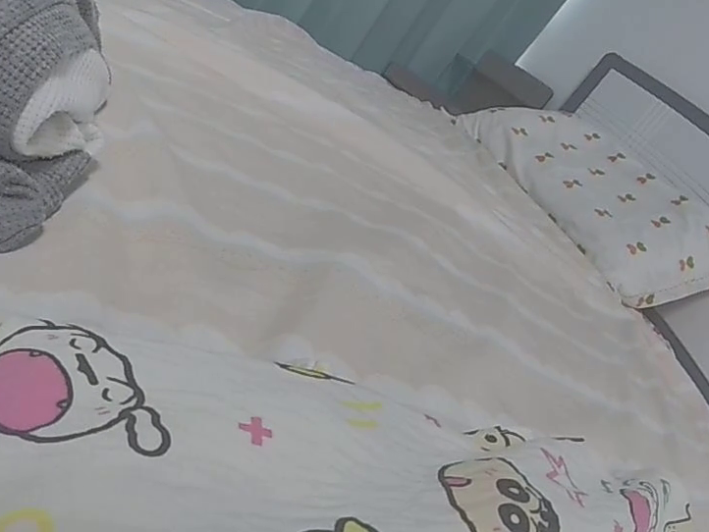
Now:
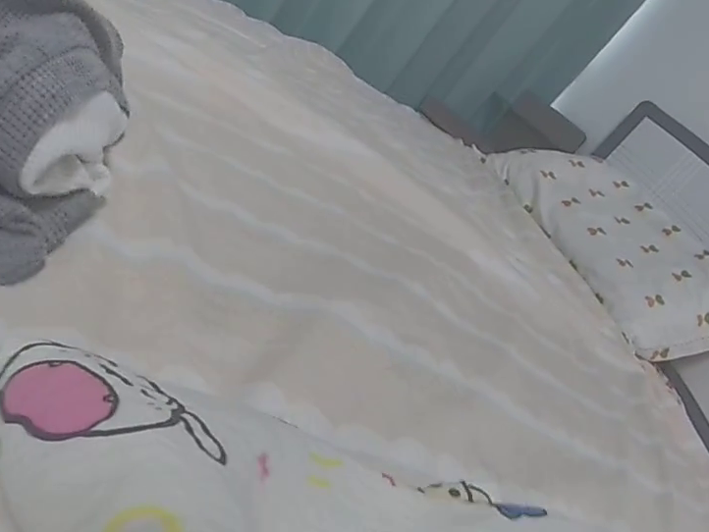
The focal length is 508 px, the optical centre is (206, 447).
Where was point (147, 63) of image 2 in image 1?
[118, 36]
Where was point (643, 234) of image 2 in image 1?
[619, 183]
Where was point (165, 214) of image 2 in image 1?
[160, 176]
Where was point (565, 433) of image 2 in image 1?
[572, 379]
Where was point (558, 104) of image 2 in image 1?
[522, 62]
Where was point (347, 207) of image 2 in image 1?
[335, 167]
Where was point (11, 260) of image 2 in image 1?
[8, 225]
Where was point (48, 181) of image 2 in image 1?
[42, 140]
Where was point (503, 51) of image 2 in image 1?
[463, 13]
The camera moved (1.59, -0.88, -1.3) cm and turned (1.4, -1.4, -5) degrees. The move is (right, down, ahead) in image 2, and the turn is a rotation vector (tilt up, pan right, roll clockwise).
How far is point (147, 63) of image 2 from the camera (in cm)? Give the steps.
In image 1: (118, 36)
Lens distortion: too large to triangulate
Depth ≈ 38.5 cm
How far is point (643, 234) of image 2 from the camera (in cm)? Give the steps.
In image 1: (619, 183)
Lens distortion: too large to triangulate
Depth ≈ 83.2 cm
